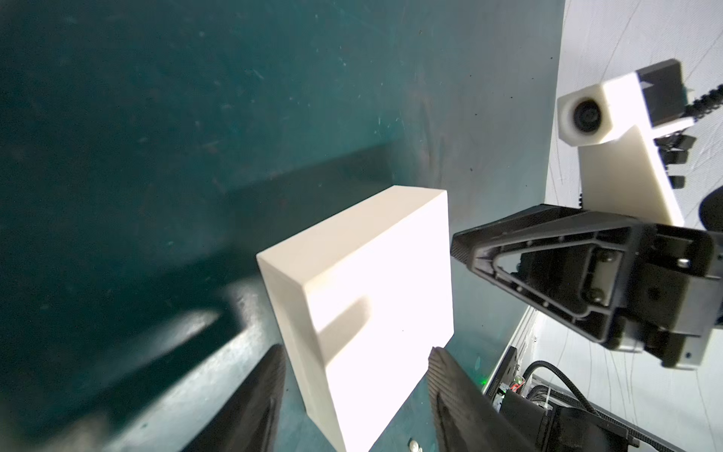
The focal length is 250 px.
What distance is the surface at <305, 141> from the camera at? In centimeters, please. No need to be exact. Estimated at 11 centimeters.
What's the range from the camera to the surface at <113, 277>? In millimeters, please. I'd say 73 millimeters.
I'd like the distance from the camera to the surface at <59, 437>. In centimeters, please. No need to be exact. 7 centimeters, roughly.
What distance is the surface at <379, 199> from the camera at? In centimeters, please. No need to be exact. 13 centimeters, roughly.
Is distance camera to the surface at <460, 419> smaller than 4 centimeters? No
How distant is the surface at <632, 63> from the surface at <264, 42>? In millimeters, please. 567 millimeters or so.
